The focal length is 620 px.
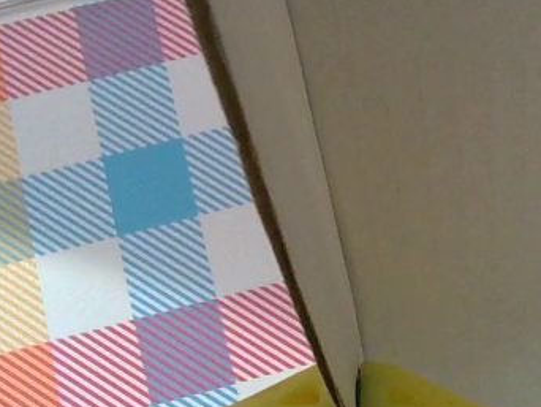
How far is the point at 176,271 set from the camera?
665 mm

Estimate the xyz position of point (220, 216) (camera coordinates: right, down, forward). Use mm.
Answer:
(-51, 13, 667)

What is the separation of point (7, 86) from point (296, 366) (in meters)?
0.43

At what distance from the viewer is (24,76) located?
2.321ft

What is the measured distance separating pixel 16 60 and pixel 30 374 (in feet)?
1.10

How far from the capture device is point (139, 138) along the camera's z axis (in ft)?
2.25

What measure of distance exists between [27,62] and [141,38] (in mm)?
127

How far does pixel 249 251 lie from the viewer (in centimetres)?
65.9

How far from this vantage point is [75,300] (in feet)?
2.21

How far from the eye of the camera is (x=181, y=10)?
69.9cm

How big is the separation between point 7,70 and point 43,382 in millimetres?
335

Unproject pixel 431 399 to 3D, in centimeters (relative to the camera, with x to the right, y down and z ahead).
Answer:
(2.0, 2.5, 7.8)

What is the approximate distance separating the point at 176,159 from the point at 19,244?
0.18 m

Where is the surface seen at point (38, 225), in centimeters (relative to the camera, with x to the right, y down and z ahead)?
(-24.1, 2.2, 68.6)

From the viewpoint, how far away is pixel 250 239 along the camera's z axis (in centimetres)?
66.1

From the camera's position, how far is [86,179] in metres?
0.69

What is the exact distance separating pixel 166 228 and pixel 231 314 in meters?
0.11

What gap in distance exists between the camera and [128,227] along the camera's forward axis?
67.6 centimetres
